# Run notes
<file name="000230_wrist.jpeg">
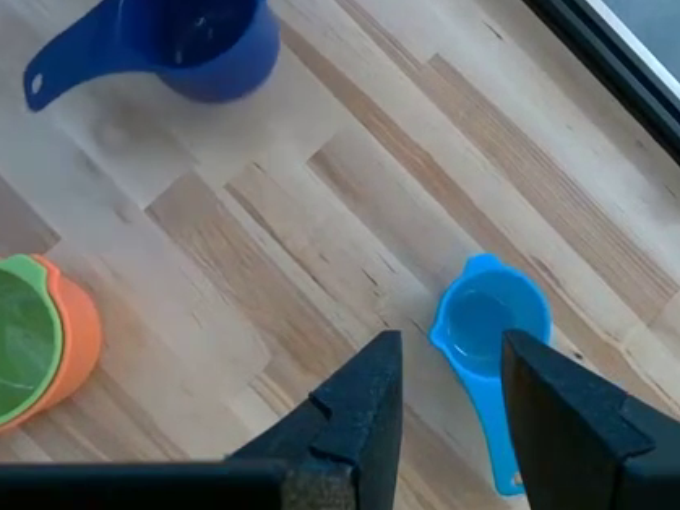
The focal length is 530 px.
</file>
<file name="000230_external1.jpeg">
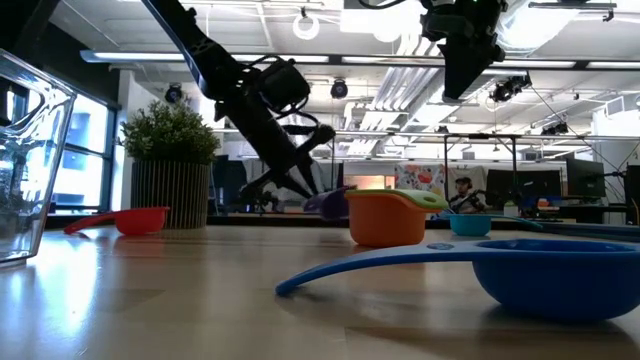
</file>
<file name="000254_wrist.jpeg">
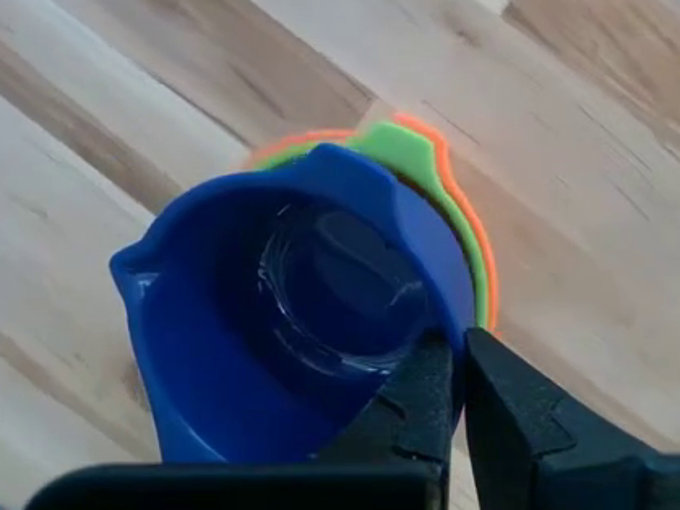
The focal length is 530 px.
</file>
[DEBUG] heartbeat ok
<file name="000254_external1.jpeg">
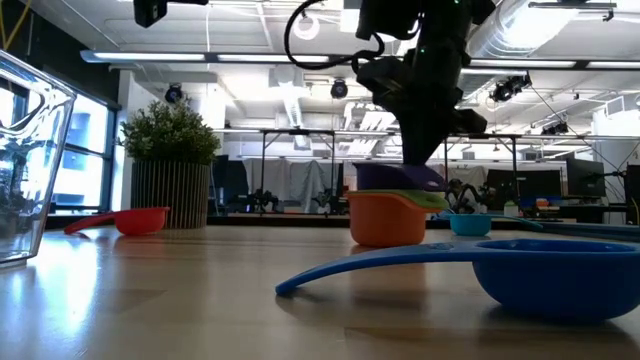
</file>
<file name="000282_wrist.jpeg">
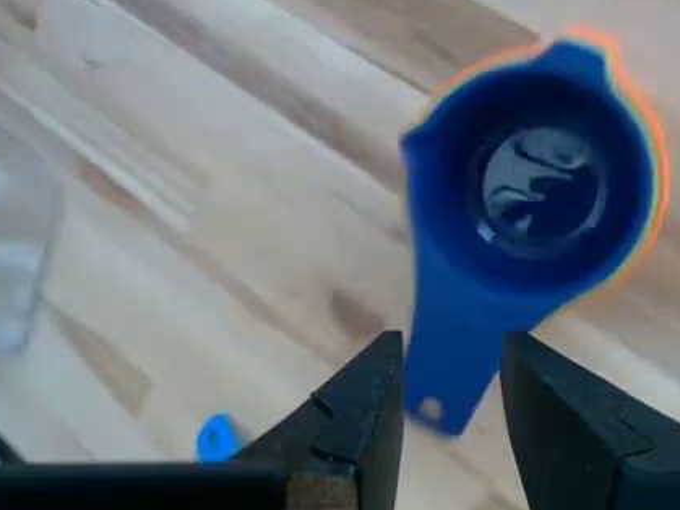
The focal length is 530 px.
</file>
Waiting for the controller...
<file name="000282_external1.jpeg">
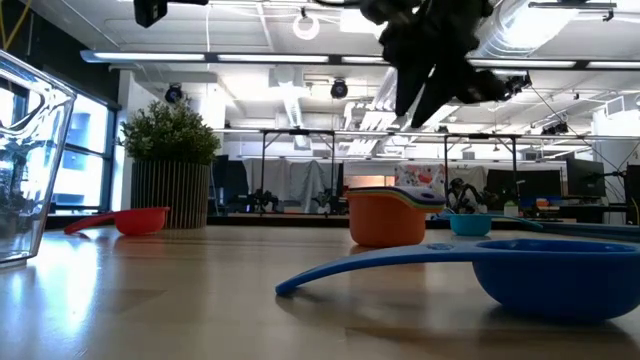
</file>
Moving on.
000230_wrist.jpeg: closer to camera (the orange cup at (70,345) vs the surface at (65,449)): the orange cup at (70,345)
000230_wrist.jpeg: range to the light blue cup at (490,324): 30.2 centimetres
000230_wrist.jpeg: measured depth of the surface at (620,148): 33.6 centimetres
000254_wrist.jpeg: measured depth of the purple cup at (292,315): 15.2 centimetres
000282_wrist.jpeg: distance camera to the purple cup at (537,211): 19.8 centimetres
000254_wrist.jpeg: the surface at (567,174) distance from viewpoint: 17.1 centimetres
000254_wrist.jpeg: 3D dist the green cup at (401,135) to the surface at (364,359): 6.2 centimetres
